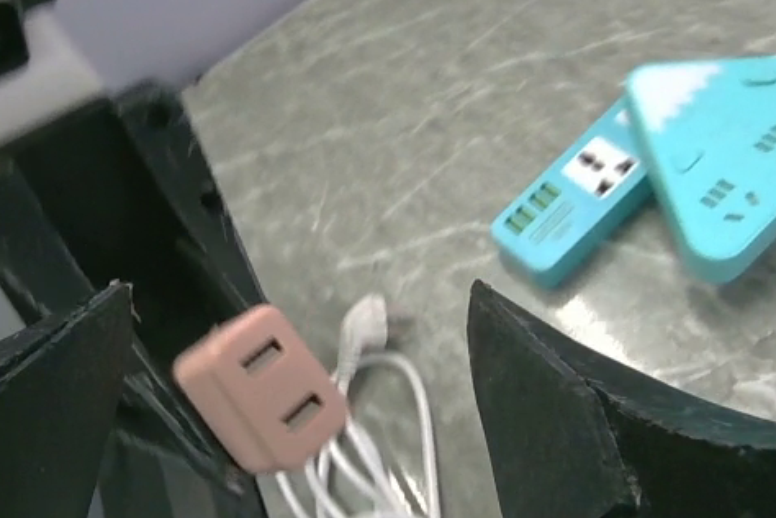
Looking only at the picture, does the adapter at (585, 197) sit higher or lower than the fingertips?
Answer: The adapter at (585, 197) is higher in the picture.
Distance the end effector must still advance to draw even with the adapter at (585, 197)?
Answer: About 18.7 cm along the axis.
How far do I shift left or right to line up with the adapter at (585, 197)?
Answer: Estimate: 17.0 cm right.
